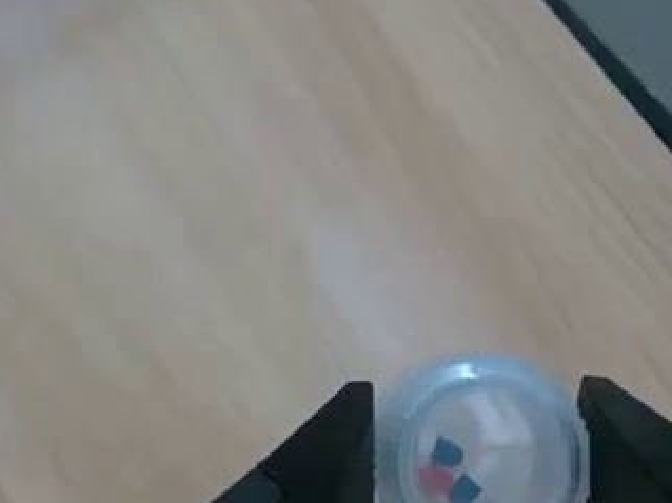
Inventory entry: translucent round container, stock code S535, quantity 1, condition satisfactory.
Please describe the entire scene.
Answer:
A pale surface with a wood grain fills most of the view, and a dark edge with a grey area beyond it is visible at the upper right. At the bottom, two black gripper jaws sit on either side of a round, translucent container. Small blue and red pieces are visible within the container's outline.
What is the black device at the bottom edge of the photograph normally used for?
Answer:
It is normally used for grasping and holding objects.
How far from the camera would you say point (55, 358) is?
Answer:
roughly 185 mm
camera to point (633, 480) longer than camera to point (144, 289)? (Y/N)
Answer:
N
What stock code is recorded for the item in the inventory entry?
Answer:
The recorded stock code is S535.
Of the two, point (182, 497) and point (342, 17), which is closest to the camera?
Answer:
point (182, 497)
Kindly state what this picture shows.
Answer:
The picture shows a round, translucent item with blue and red pieces visible in it, positioned between two black gripper jaws above a light wood-grained surface.
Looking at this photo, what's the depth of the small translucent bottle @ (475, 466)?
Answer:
roughly 91 mm
